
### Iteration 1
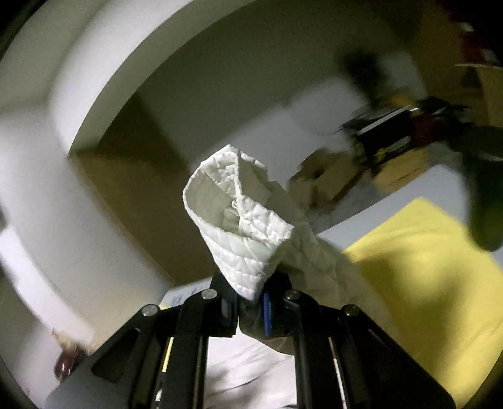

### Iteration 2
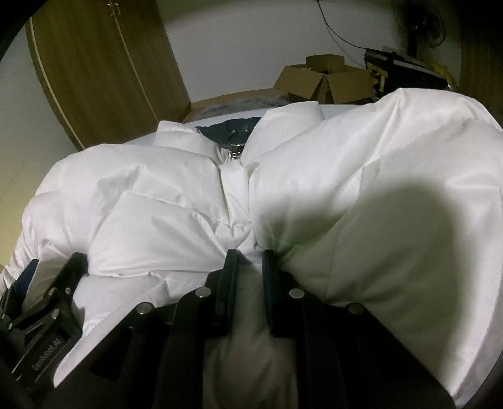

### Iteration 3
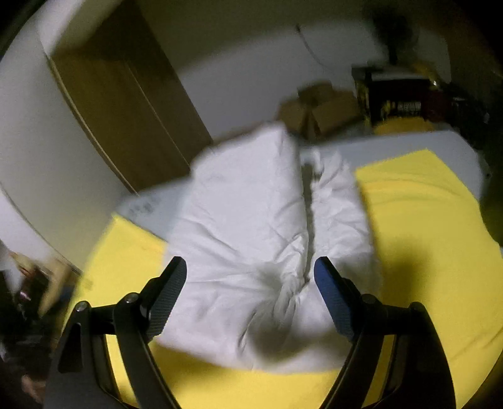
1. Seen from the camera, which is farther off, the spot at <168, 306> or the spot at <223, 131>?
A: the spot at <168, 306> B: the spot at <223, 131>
B: the spot at <223, 131>
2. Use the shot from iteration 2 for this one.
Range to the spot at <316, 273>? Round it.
0.1 m
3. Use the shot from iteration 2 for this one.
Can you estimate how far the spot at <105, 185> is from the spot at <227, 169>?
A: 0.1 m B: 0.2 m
A: 0.1 m
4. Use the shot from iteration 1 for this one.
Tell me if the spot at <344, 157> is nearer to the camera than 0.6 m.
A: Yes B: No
B: No
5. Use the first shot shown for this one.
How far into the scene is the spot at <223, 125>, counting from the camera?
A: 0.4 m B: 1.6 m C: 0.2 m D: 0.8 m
B: 1.6 m
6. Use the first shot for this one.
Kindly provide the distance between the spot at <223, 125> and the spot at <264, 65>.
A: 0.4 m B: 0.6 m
B: 0.6 m
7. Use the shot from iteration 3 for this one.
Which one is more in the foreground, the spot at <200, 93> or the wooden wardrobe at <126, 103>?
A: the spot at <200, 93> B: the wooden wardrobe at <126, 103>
B: the wooden wardrobe at <126, 103>
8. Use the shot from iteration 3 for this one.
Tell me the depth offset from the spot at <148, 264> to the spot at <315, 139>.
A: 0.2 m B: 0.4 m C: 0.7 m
C: 0.7 m
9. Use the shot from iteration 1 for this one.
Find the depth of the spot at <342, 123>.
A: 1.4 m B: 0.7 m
A: 1.4 m
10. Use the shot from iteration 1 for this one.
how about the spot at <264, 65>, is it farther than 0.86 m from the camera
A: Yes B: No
A: Yes
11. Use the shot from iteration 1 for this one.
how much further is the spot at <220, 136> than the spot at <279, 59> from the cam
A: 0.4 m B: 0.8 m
A: 0.4 m
